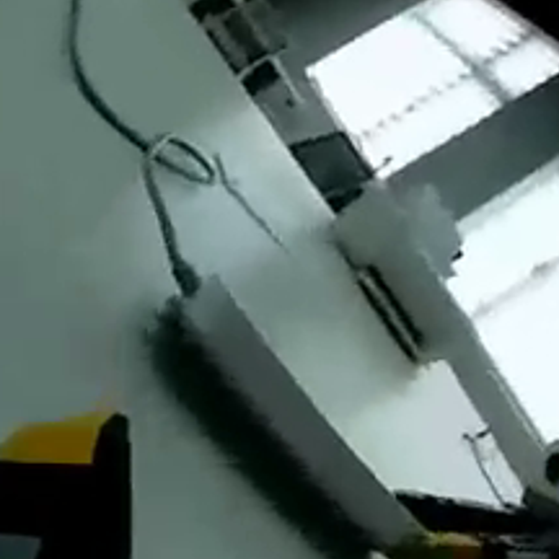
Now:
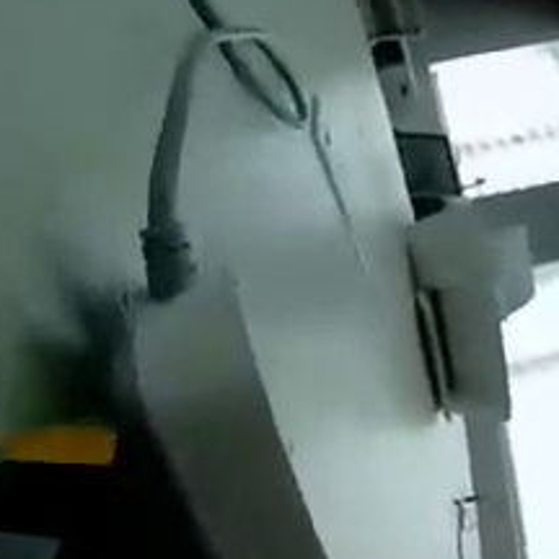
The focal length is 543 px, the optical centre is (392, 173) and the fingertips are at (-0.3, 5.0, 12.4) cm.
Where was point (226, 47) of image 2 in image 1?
[158, 156]
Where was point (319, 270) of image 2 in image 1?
[269, 288]
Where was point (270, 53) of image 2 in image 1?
[178, 142]
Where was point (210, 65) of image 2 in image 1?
[156, 172]
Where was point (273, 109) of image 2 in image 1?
[192, 178]
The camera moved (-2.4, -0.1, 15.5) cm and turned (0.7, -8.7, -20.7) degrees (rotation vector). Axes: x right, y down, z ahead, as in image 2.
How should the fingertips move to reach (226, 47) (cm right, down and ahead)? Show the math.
Same point in image 1: (158, 156)
Lens distortion: too large to triangulate
Depth ≈ 25.4 cm
Right of the camera ≈ -8.2 cm
Down from the camera ≈ -6.2 cm
From the fingertips = (right, down, depth) - fingertips = (-8.2, -6.2, 25.4) - (-0.3, 5.0, 12.4) = (-7.9, -11.2, 13.0) cm
Would the fingertips close on that exact spot? no
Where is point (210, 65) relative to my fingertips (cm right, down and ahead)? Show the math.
Same point in image 1: (156, 172)
Lens distortion: too large to triangulate
Depth ≈ 23.1 cm
Right of the camera ≈ -8.2 cm
Down from the camera ≈ -4.8 cm
From the fingertips = (right, down, depth) - fingertips = (-8.2, -4.8, 23.1) - (-0.3, 5.0, 12.4) = (-7.9, -9.8, 10.7) cm
Would the fingertips close on that exact spot? no
